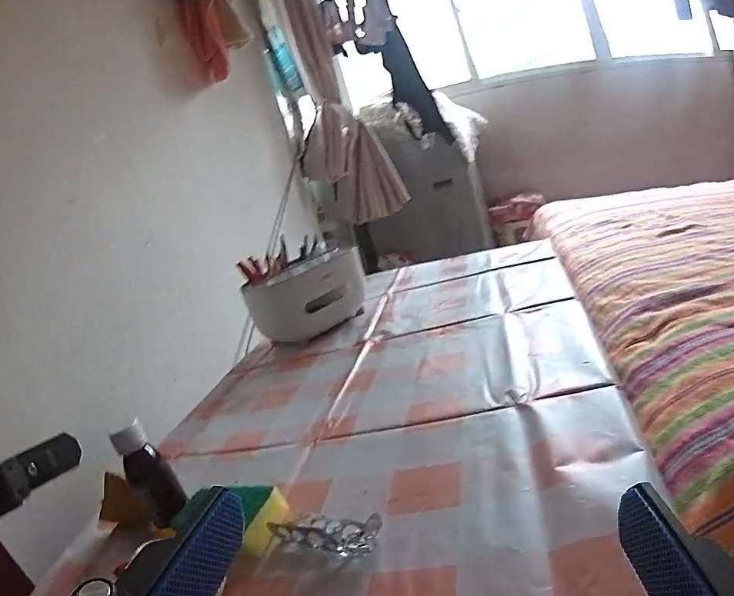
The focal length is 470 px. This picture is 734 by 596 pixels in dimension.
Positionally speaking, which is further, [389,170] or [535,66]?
[535,66]

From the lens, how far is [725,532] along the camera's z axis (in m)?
0.21

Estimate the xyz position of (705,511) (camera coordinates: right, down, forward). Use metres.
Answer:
(0.218, 0.134, 0.226)

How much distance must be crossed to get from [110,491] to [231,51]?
51.92 inches

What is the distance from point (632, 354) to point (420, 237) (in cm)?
184.7

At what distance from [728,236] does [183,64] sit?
1354mm

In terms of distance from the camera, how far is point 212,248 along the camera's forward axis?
45.85 inches

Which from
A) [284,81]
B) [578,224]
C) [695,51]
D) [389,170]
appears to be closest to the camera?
[578,224]

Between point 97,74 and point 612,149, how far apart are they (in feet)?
8.25

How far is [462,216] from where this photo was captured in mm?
2203

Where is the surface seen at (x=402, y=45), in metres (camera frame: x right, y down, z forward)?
(0.115, -1.062, 1.779)

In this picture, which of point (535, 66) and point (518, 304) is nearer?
point (518, 304)

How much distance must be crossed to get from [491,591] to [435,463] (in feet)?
0.48

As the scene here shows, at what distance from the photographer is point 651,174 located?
91.44 inches

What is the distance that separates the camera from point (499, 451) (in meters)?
0.35

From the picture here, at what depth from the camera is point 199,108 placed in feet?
3.93

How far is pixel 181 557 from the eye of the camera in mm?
79

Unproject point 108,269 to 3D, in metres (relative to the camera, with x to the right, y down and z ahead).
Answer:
(-0.503, -0.070, 0.821)

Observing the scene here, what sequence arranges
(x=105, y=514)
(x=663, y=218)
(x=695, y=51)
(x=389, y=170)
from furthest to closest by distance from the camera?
(x=695, y=51) → (x=389, y=170) → (x=663, y=218) → (x=105, y=514)

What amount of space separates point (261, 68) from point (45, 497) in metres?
1.54

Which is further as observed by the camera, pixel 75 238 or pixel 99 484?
pixel 75 238

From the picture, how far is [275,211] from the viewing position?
1516 millimetres

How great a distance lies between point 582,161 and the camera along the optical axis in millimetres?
2427
